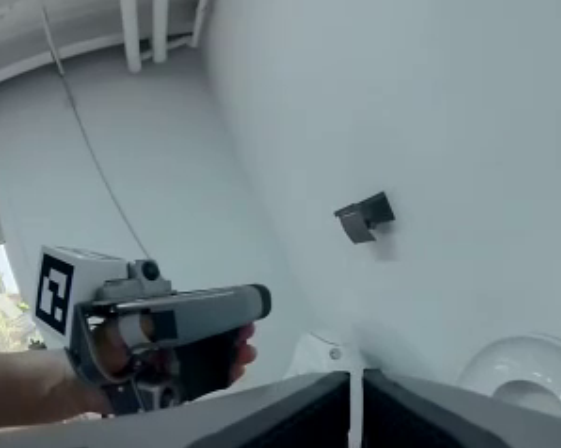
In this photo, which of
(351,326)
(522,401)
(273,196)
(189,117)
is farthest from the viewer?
(189,117)

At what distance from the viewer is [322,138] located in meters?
1.015

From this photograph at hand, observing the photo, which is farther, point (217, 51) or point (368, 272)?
point (217, 51)

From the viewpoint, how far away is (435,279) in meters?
0.762

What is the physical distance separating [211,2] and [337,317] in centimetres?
194.5

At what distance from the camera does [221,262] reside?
1.749 metres

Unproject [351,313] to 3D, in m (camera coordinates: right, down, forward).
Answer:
(0.332, 0.440, 1.315)

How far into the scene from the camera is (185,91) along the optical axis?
1.858 m

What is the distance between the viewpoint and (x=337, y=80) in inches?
32.93

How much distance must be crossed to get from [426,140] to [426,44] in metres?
0.234

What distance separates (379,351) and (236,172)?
1.360 m

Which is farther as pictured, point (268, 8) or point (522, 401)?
point (268, 8)

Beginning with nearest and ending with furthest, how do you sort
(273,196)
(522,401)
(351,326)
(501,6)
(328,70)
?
(522,401), (501,6), (328,70), (351,326), (273,196)

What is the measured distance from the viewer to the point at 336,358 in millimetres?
1050

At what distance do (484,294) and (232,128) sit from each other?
1667 mm

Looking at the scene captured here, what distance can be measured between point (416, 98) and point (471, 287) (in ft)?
1.739

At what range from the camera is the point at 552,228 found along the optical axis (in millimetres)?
408

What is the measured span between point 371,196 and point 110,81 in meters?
1.888

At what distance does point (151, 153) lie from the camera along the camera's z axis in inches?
68.58

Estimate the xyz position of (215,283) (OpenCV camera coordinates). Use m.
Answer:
(-0.395, 0.351, 1.721)

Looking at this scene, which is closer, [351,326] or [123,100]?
[351,326]

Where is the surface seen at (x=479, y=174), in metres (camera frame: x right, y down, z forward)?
(0.442, -0.118, 0.534)

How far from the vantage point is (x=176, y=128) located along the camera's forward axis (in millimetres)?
1806
